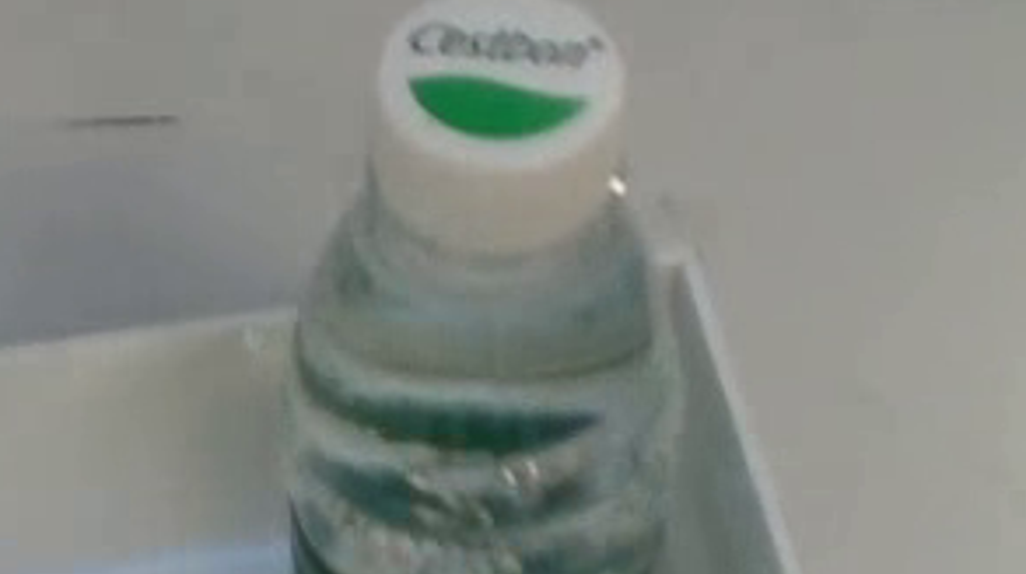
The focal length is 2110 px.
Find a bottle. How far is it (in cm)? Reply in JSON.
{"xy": [481, 358], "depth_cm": 28.0}
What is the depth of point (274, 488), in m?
0.424
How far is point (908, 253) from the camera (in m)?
0.480
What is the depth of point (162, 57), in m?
0.525
